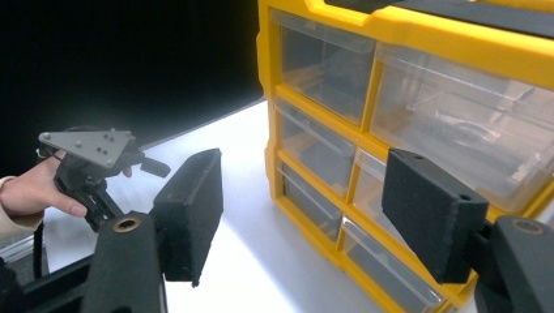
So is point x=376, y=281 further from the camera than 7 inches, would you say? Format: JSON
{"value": true}
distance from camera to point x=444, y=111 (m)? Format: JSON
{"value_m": 0.181}
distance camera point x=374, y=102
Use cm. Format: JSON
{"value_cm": 22.4}
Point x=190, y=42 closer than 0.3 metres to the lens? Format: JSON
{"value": false}
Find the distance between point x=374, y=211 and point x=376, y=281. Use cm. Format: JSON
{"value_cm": 10.9}
